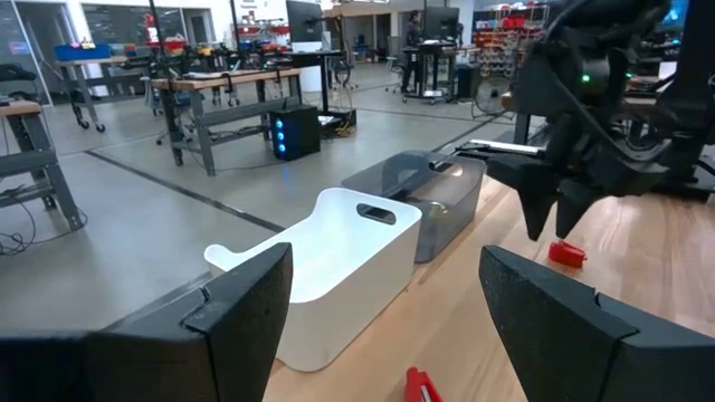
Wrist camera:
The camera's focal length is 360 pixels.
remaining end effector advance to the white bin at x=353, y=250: 31.0 centimeters
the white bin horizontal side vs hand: Left
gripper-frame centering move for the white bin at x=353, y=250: 1.9 centimeters left, 15.4 centimeters down
